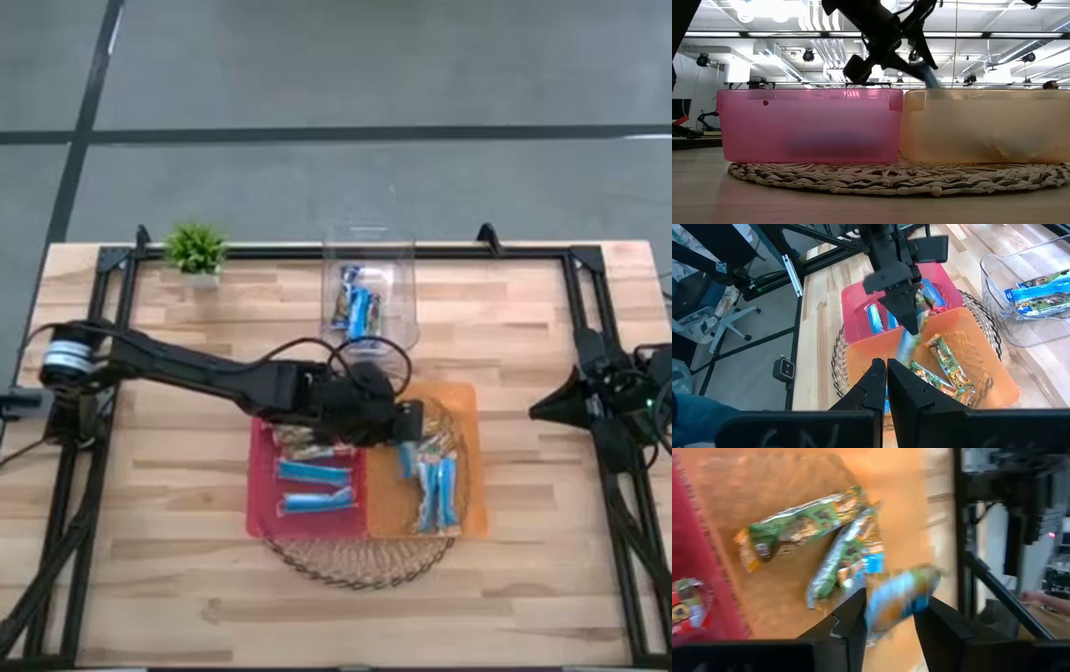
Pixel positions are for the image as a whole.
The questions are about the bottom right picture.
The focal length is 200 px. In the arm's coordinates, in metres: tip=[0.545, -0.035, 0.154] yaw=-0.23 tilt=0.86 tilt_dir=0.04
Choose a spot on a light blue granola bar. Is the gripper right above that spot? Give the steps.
Light blue granola bar: pixel (899, 597)
Going straight down, the gripper lands at: (787, 570)
Error right in the picture ≈ -0.018 m, ignoring height (the point only appears right of the landing spot because of the viewpoint)
Error up in the picture ≈ 0.008 m, ignoring height (the point only appears below the landing spot because of the viewpoint)
Picture right, in the arm's axes = (cos(yaw), sin(yaw)) = (cos(-0.23), sin(-0.23)) = (0.974, -0.228)
Picture up, in the arm's axes = (-sin(yaw), cos(yaw)) = (0.228, 0.974)
Move = error right × picture right + error up × picture up = -0.018 × (0.974, -0.228) + 0.008 × (0.228, 0.974) = (-0.016, 0.012) m
New position = tip + move = (0.545, -0.035) + (-0.016, 0.012) = (0.529, -0.023) m
Distance to move = √((-0.016)² + 0.012²) = 0.02000 m
Lined up (within 0.02 m)? 0.02000 ≥ 0.02, so no
